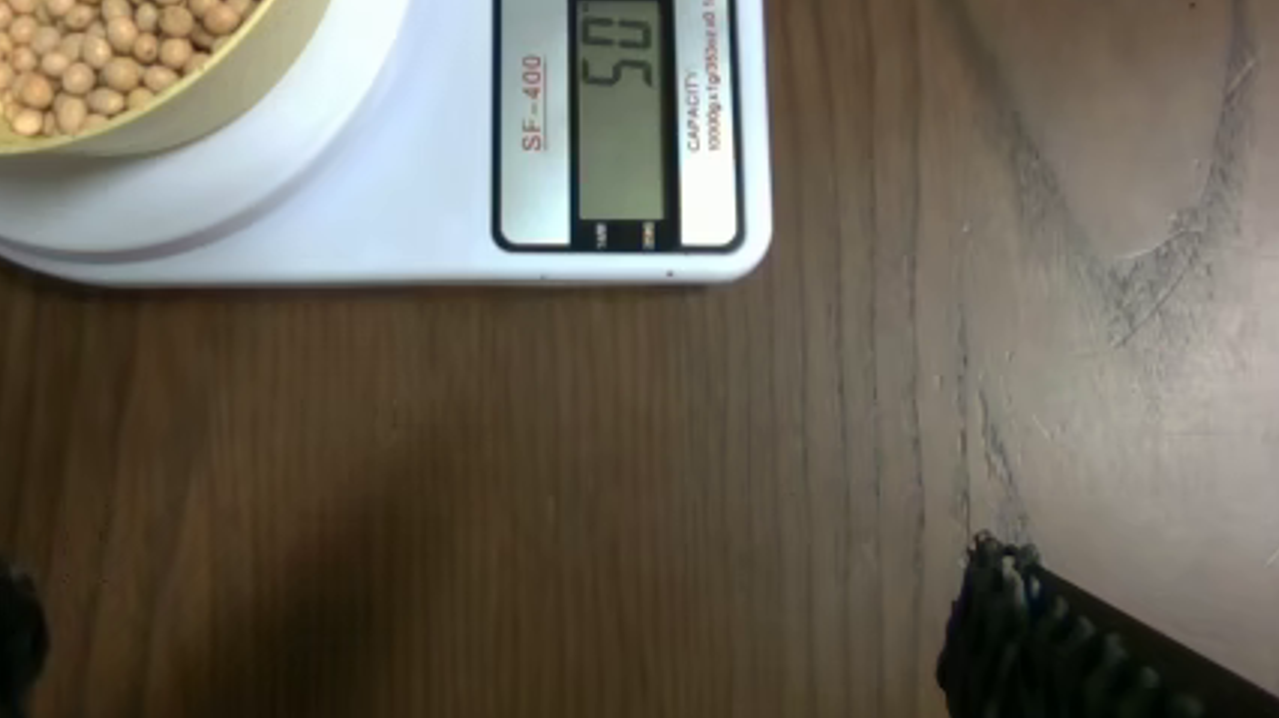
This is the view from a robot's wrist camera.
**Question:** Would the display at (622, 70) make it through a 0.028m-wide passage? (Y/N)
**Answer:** Y.

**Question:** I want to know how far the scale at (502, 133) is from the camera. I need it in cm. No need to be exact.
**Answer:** 22cm.

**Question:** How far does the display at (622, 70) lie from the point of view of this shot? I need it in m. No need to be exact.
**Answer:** 0.22m.

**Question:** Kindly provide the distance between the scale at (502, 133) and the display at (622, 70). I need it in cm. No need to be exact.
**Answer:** 3cm.

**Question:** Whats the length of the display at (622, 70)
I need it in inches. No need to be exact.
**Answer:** 2in.

